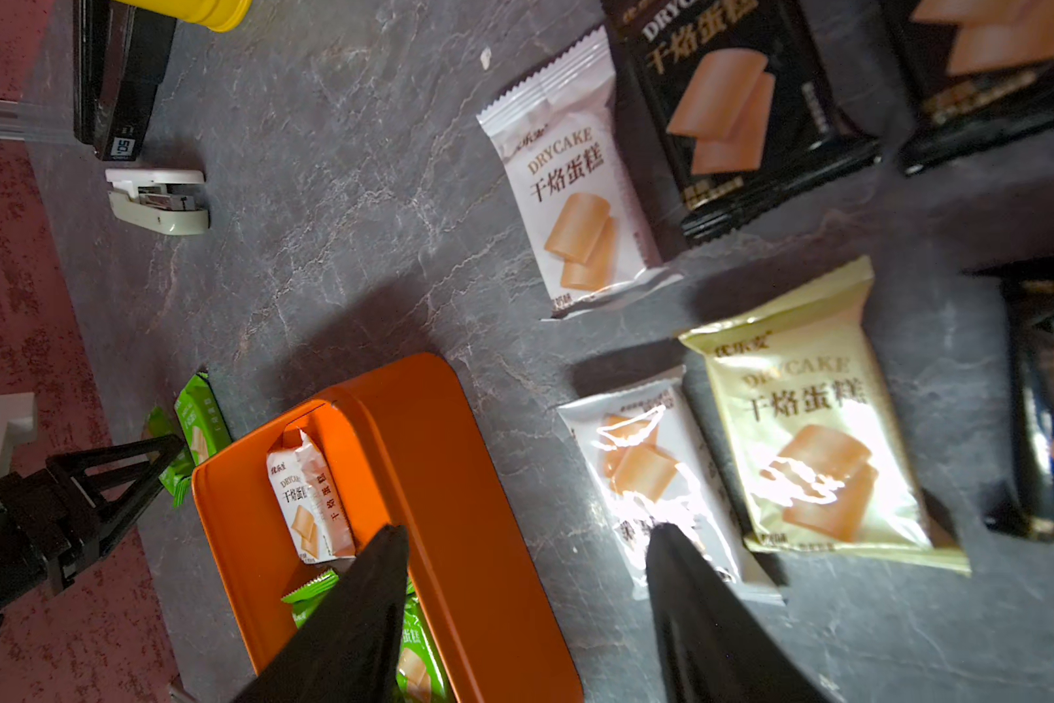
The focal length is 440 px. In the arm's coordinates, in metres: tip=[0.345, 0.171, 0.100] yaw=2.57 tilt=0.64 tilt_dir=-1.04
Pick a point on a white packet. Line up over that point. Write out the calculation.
White packet: at (636, 431)
Going straight down, the gripper lands at: (642, 420)
Gap right in the picture ~ -0.002 m
Gap up in the picture ~ -0.005 m
Picture right, in the arm's axes = (cos(yaw), sin(yaw)) = (cos(2.57), sin(2.57)) = (-0.841, 0.541)
Picture up, in the arm's axes = (-sin(yaw), cos(yaw)) = (-0.541, -0.841)
Move = gap right * picture right + gap up * picture up = -0.002 * (-0.841, 0.541) + (-0.005) * (-0.541, -0.841) = (0.004, 0.003) m
New position = tip + move = (0.345, 0.171) + (0.004, 0.003) = (0.349, 0.174) m
Length of the move = sqrt(0.004**2 + 0.003**2) = 0.005 m
Lined up before the move (within 0.02 m)? 0.005 < 0.02, so yes
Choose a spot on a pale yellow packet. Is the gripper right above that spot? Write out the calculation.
Pale yellow packet: at (832, 494)
Going straight down, the gripper lands at: (642, 420)
Gap right in the picture ~ 0.057 m
Gap up in the picture ~ -0.007 m
Picture right, in the arm's axes = (cos(yaw), sin(yaw)) = (cos(2.57), sin(2.57)) = (-0.841, 0.541)
Picture up, in the arm's axes = (-sin(yaw), cos(yaw)) = (-0.541, -0.841)
Move = gap right * picture right + gap up * picture up = 0.057 * (-0.841, 0.541) + (-0.007) * (-0.541, -0.841) = (-0.044, 0.037) m
New position = tip + move = (0.345, 0.171) + (-0.044, 0.037) = (0.301, 0.208) m
Length of the move = sqrt((-0.044)**2 + 0.037**2) = 0.057 m
Lined up (within 0.02 m)? 0.057 >= 0.02, so no
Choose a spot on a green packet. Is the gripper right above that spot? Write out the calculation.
Green packet: at (422, 677)
Going straight down, the gripper lands at: (642, 420)
Gap right in the picture ~ -0.115 m
Gap up in the picture ~ -0.173 m
Picture right, in the arm's axes = (cos(yaw), sin(yaw)) = (cos(2.57), sin(2.57)) = (-0.841, 0.541)
Picture up, in the arm's axes = (-sin(yaw), cos(yaw)) = (-0.541, -0.841)
Move = gap right * picture right + gap up * picture up = -0.115 * (-0.841, 0.541) + (-0.173) * (-0.541, -0.841) = (0.190, 0.083) m
New position = tip + move = (0.345, 0.171) + (0.190, 0.083) = (0.535, 0.254) m
Length of the move = sqrt(0.190**2 + 0.083**2) = 0.207 m
Lined up (within 0.02 m)? 0.207 >= 0.02, so no
